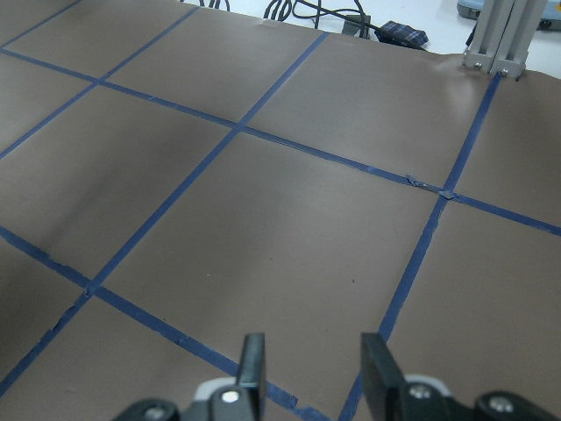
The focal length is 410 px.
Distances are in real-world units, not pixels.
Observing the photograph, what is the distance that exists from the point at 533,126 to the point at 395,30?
1.082 ft

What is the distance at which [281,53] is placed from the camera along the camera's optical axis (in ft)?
1.91

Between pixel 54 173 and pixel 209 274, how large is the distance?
0.24 m

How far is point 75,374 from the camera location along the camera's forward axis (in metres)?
0.32

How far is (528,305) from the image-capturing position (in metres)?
0.32

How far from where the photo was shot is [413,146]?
44.5 cm

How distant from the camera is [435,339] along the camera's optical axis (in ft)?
1.03

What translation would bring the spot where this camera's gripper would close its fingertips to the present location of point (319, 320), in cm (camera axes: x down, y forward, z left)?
(3.1, 17.0, -1.8)

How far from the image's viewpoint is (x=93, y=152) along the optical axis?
48.2 centimetres

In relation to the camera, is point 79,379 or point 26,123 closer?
point 79,379

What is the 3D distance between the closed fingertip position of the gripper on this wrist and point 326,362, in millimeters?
161

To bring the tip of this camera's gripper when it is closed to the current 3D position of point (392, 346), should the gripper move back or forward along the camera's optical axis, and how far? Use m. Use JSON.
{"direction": "forward", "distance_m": 0.152}

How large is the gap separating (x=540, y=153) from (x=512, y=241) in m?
0.13

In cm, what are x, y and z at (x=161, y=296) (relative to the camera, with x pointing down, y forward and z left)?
(7.5, 35.5, 10.5)

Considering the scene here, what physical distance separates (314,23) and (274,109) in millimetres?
331

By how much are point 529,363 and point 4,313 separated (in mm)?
430

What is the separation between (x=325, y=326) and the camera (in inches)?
12.87

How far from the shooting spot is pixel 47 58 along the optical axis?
0.63 m

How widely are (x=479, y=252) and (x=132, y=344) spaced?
304 millimetres

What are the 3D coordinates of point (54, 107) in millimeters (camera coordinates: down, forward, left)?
(-139, 546, 305)

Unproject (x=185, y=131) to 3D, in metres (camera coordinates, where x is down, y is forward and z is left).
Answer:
(-0.096, 0.492, 0.117)

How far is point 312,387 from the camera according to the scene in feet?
0.98

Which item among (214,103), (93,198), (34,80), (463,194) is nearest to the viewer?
(463,194)

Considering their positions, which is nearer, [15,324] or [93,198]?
[15,324]

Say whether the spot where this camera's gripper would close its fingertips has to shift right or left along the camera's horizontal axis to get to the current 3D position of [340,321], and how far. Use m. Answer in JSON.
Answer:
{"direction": "right", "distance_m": 0.035}

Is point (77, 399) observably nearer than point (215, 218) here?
Yes

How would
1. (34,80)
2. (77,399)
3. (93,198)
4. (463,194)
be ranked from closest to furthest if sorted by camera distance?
(77,399), (463,194), (93,198), (34,80)
